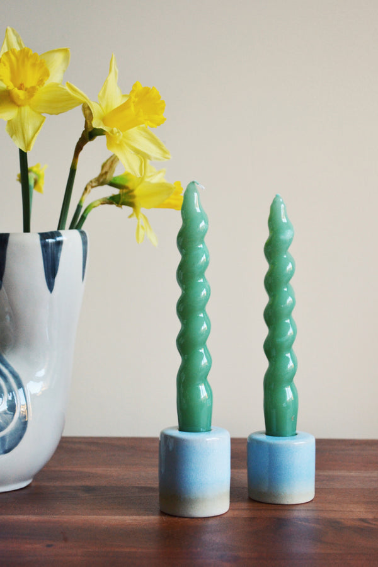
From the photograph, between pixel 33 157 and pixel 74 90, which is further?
pixel 33 157

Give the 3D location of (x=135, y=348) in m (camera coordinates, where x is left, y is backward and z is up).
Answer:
(0.11, -1.08, -0.13)

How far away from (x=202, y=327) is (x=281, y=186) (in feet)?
2.11

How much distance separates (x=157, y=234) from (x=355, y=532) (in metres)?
0.72

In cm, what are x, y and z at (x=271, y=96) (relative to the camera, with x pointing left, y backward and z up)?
(-16, -107, 36)

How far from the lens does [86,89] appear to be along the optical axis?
108 centimetres

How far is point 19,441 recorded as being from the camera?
51cm

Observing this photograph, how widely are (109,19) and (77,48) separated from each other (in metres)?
0.08

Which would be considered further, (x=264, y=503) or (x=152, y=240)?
(x=152, y=240)

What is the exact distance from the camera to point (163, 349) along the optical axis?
3.54 ft

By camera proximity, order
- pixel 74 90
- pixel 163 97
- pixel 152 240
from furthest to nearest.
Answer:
pixel 163 97 > pixel 152 240 > pixel 74 90

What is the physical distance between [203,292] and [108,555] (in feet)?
0.74

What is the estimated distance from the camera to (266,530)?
44cm

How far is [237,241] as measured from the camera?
1074 millimetres

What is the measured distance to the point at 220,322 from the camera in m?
1.07

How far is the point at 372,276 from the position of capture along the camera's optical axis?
1079mm

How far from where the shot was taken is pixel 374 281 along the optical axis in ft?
3.54

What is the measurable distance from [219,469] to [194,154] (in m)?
0.73

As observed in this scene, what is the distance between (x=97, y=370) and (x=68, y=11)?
702 mm

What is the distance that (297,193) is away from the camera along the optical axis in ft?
3.51

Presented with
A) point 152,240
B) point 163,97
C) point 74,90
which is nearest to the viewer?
point 74,90

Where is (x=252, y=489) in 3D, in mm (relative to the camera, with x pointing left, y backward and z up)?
(-61, -526, -197)

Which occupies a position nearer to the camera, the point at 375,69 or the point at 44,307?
the point at 44,307
